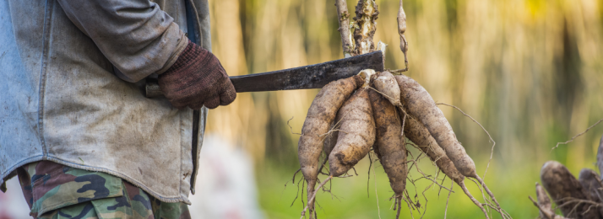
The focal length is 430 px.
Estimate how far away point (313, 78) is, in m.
0.714
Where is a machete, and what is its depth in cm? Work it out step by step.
Location: (296, 76)
Opposite edges: (145, 94), (382, 64)
Span in pixels = sqrt((382 - 145)**2 + (94 - 64)**2) = 239 px
Physical span ~ 39.0 cm
Distance = focal length * physical span / span in pixels = 430 * 39.0 / 239 = 70.2 cm
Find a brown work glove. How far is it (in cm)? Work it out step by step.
Location: (197, 80)
Opposite edges: (159, 75), (236, 92)
Span in pixels = sqrt((236 - 159)**2 + (92 - 75)**2) = 79 px
Physical span ~ 10.9 cm
Distance = focal length * physical span / span in pixels = 430 * 10.9 / 79 = 59.3 cm
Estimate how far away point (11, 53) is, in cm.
54.2
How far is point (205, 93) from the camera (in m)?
0.611
